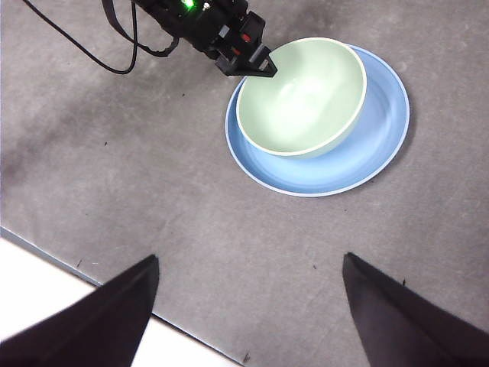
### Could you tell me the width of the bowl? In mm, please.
About 137 millimetres

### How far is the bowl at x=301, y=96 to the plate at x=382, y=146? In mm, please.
About 111 millimetres

